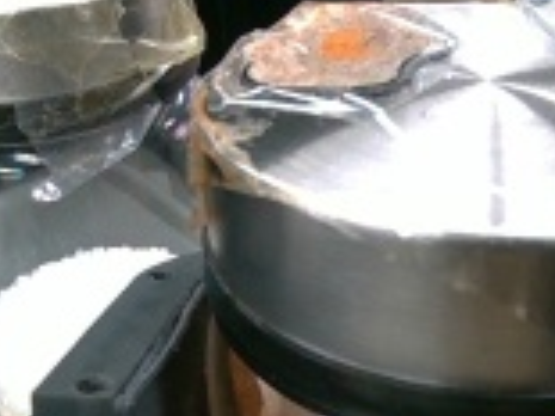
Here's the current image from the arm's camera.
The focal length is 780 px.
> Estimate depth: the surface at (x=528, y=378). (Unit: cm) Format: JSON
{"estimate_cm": 5.9}
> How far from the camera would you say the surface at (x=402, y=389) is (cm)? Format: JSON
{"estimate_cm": 6.2}
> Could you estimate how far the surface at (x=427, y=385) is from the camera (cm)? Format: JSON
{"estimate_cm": 6.1}
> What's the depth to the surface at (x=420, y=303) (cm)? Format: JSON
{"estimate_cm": 5.9}
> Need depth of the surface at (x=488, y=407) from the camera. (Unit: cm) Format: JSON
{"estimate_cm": 6.1}
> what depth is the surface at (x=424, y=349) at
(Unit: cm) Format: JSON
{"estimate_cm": 6.0}
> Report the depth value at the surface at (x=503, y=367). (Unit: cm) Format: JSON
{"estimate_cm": 5.9}
